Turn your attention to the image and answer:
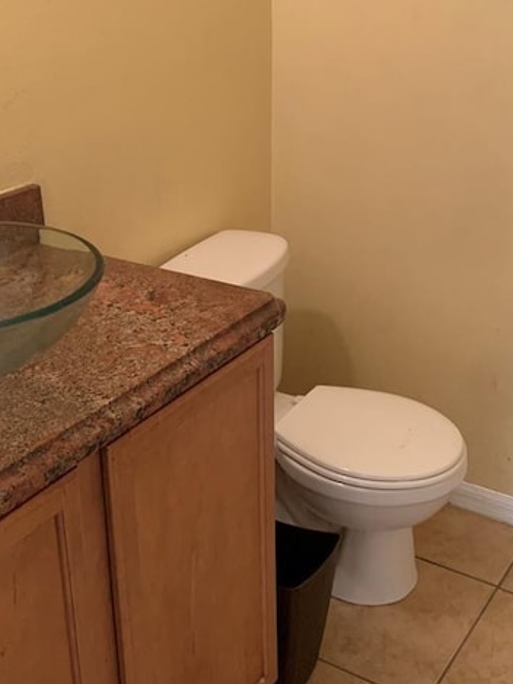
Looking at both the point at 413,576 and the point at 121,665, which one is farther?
the point at 413,576

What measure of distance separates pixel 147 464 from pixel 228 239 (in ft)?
3.19

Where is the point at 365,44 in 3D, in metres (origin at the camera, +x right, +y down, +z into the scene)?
(0.26, -0.70, 2.26)

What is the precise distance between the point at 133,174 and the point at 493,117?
2.66 feet

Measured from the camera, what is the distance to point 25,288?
153 cm

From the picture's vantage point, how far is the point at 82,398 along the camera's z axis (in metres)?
1.27

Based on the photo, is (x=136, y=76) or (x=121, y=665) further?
(x=136, y=76)

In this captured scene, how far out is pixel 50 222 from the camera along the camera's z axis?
187 cm

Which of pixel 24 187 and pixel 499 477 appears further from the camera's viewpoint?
pixel 499 477

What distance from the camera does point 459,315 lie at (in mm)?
2391

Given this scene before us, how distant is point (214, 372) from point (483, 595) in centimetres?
114

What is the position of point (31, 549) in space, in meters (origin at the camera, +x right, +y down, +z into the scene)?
(-0.27, 0.25, 1.19)

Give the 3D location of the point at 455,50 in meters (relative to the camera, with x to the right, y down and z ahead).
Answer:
(0.44, -0.65, 2.15)

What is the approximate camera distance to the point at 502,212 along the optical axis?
223cm

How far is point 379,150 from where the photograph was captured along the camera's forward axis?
92.2 inches

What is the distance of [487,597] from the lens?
89.4 inches

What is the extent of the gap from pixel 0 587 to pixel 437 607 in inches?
52.1

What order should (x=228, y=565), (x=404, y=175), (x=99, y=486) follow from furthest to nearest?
(x=404, y=175)
(x=228, y=565)
(x=99, y=486)

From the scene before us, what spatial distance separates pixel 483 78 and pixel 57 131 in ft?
3.13

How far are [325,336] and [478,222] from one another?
55 centimetres

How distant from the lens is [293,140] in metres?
2.46

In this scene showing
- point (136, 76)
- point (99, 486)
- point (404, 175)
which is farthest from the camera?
point (404, 175)

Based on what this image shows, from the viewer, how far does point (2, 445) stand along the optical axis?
3.84 feet
